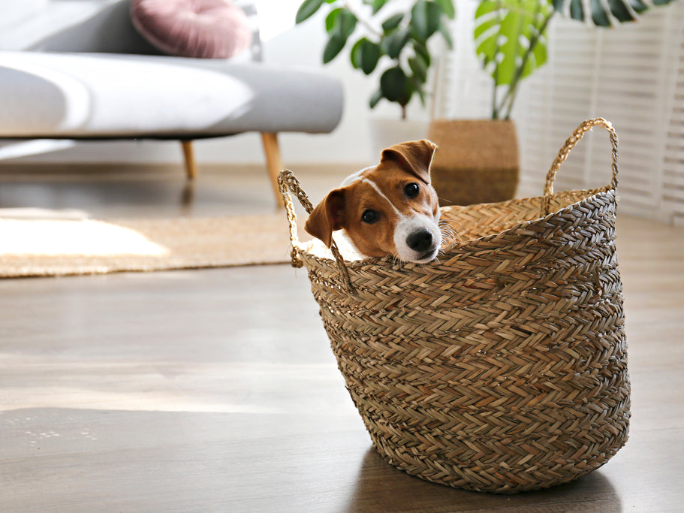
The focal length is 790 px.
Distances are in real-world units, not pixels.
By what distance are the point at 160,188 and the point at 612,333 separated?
8.83 ft

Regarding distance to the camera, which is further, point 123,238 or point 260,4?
point 260,4

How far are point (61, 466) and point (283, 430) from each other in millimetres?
303

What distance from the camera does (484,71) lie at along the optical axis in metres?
3.72

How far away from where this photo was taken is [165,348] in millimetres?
1474

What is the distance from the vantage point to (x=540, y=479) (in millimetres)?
953

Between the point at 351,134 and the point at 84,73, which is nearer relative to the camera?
the point at 84,73

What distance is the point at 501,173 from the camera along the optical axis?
2.96 metres

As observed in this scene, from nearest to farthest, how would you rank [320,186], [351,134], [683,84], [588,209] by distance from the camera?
[588,209], [683,84], [320,186], [351,134]

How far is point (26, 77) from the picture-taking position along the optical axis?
2.40 metres

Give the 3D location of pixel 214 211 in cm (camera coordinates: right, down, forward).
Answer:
(-46, -16, 287)

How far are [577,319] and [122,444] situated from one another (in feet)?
2.04

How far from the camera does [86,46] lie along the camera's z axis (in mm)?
3288

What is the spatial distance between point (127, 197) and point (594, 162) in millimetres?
1885

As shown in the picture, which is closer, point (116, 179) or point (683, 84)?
point (683, 84)

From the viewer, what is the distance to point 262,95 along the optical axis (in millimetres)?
2762

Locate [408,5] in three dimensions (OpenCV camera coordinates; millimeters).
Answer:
(346, -1312, 4159)

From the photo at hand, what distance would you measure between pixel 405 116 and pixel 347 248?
2.48 meters

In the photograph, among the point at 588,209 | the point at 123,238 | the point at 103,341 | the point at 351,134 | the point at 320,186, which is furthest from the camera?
the point at 351,134

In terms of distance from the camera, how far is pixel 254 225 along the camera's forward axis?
103 inches

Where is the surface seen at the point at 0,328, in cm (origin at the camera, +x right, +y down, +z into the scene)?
(-67, 14, 156)

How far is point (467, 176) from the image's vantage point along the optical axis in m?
2.97

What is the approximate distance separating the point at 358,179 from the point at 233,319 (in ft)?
2.27
